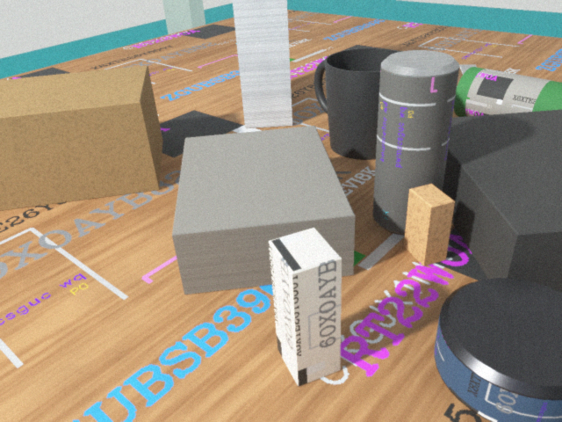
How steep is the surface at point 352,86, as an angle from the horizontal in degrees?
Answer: 88
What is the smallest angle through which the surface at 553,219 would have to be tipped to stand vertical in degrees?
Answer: 90
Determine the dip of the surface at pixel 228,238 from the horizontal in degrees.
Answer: 90
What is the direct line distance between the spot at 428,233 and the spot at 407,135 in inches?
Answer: 3
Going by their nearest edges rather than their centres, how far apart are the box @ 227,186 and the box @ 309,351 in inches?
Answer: 2
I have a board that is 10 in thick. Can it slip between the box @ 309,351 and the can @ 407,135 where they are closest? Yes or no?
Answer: no
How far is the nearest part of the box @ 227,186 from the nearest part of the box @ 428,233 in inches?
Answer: 2
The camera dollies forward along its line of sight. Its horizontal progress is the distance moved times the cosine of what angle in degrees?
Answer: 32
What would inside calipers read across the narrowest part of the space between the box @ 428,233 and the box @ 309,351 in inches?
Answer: 4
